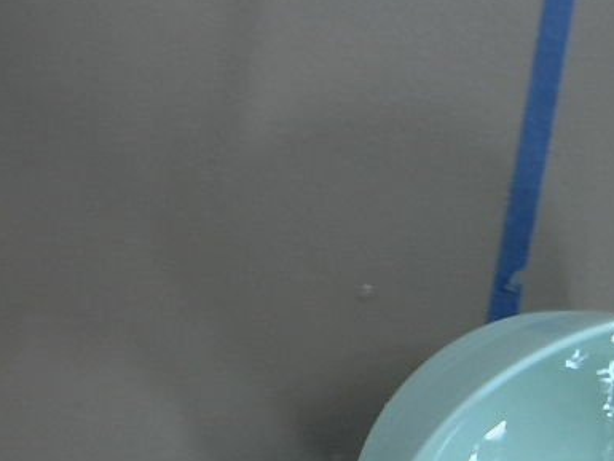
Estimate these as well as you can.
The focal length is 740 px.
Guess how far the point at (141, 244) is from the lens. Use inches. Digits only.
7.6
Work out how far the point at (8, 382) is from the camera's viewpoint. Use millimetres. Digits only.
190
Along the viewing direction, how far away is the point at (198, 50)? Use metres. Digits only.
0.189
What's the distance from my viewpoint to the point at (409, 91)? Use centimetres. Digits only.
20.3
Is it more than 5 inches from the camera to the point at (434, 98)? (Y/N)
Y.
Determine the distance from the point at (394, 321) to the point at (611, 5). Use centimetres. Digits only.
11.1
